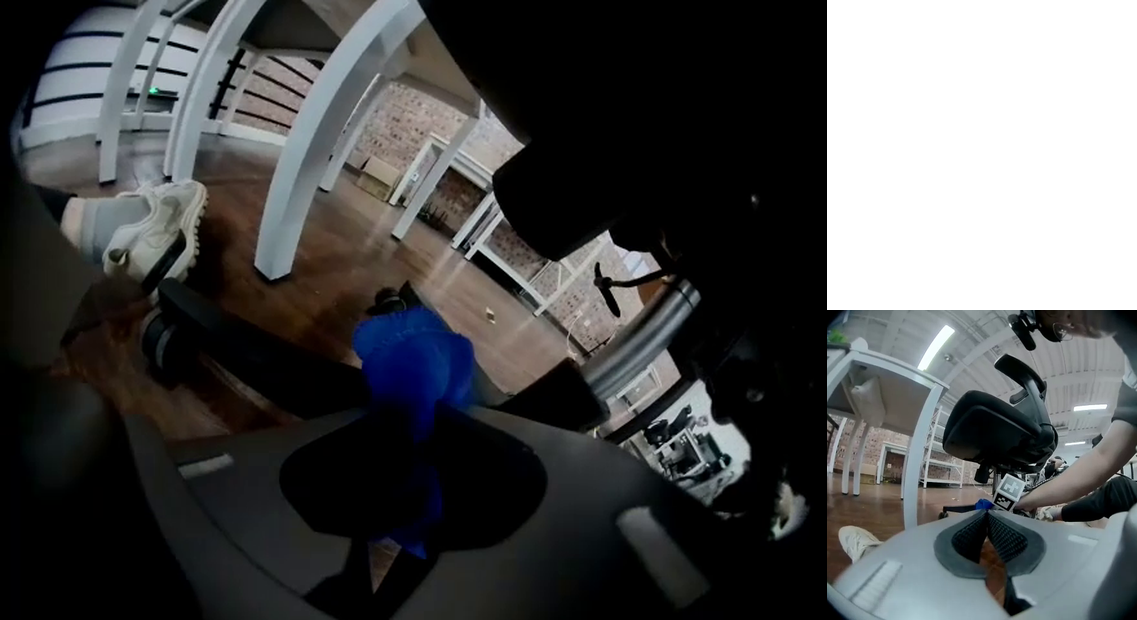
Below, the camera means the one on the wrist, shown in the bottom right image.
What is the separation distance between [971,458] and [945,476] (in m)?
2.508

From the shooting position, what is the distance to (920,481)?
198.7cm

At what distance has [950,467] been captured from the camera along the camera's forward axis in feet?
9.350

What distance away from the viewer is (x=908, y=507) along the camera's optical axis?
0.881 ft

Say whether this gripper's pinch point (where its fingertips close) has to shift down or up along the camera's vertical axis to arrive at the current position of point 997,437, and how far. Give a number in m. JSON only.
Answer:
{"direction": "up", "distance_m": 0.140}

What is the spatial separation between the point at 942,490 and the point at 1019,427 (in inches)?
75.08

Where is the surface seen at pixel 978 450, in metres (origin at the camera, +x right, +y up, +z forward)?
(-0.013, 0.057, 0.364)

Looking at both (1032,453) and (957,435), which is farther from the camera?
(1032,453)

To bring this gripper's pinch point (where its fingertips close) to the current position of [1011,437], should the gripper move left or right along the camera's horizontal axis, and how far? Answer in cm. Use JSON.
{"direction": "right", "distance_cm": 8.3}

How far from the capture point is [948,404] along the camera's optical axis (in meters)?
2.749

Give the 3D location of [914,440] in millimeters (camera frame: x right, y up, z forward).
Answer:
(-252, 91, 298)

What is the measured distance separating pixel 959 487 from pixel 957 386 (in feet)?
10.180

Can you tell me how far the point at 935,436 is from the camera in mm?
2531

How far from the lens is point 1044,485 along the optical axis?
213mm

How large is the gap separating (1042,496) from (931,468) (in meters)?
2.691

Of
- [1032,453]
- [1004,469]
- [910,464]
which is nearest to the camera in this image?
[910,464]

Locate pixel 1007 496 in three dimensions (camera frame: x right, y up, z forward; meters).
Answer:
(0.063, -0.079, 0.221)

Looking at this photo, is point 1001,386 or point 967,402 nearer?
point 967,402

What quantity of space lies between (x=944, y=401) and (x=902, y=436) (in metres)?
1.797

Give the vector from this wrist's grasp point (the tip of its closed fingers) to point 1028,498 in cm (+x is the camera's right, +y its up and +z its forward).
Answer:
(11.9, -4.5, 12.2)

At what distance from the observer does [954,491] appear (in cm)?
178.6

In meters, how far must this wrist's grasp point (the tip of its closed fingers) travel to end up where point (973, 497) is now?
1.345

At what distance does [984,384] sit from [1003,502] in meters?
3.249

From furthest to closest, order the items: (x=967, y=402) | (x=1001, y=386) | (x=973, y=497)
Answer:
(x=1001, y=386) → (x=973, y=497) → (x=967, y=402)

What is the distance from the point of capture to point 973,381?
216.0 cm

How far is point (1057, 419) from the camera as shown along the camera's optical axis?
3344mm
